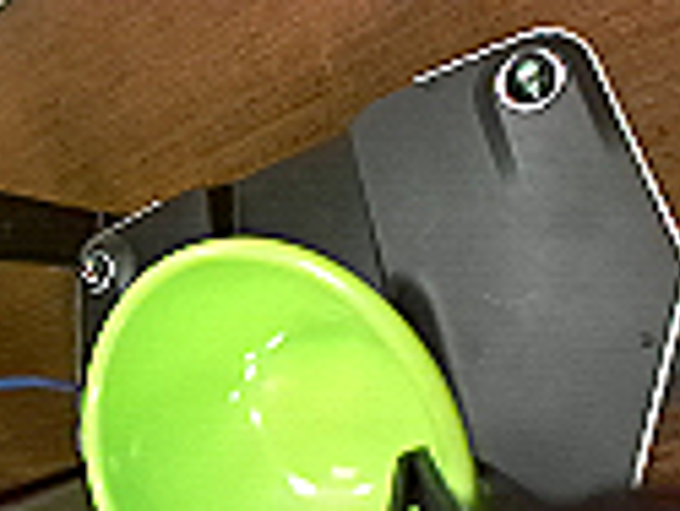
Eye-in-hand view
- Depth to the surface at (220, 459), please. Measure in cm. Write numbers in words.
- sixteen centimetres
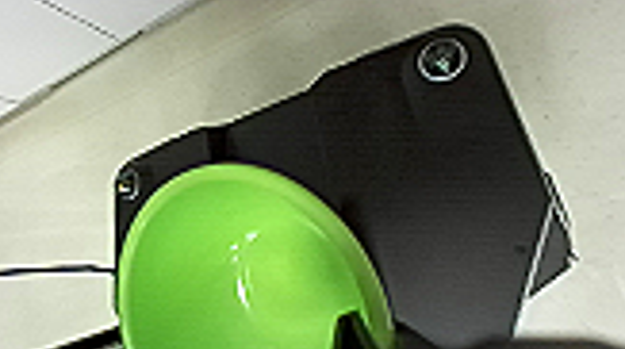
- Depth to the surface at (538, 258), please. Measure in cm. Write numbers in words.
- thirty-four centimetres
